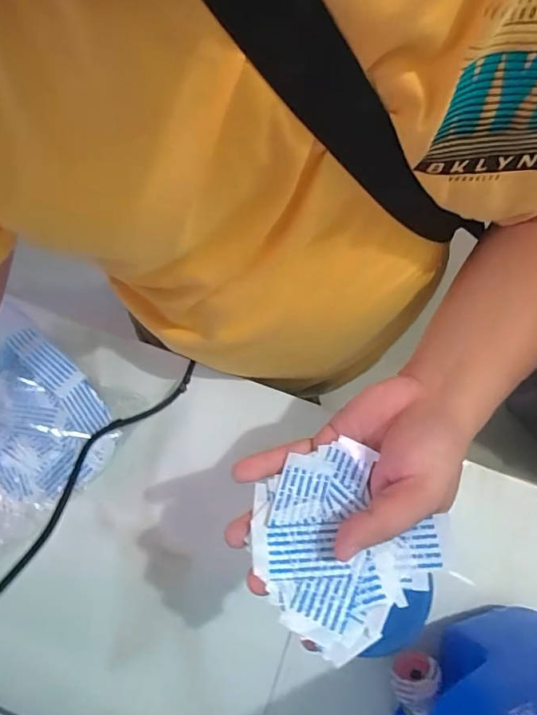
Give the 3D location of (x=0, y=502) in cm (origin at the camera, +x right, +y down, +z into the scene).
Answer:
(-24.9, 13.5, 42.7)

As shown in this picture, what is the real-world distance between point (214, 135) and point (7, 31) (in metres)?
0.089

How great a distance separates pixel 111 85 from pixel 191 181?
0.196ft

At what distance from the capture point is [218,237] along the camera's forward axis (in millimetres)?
289

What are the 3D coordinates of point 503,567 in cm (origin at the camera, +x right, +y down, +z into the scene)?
(23.3, 20.8, 47.1)

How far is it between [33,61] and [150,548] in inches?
15.62

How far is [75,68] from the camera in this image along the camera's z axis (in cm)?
18.6

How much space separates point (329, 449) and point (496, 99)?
21.0 centimetres

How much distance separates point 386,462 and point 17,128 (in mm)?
254

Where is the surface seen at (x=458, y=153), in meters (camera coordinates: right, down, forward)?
(0.096, -0.103, 0.241)

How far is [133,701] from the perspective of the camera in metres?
0.402

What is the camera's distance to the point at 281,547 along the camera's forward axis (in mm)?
284

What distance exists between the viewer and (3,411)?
1.451 feet

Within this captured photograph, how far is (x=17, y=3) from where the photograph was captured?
167mm

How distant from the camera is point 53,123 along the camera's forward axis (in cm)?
20.2

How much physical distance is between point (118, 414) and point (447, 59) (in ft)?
1.282

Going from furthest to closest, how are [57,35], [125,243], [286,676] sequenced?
[286,676] → [125,243] → [57,35]

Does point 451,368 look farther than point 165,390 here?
No

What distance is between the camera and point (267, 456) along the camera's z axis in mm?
312

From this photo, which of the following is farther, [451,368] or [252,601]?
[252,601]

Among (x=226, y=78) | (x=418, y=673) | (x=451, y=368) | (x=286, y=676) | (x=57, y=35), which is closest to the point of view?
(x=57, y=35)

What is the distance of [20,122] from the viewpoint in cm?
19.9
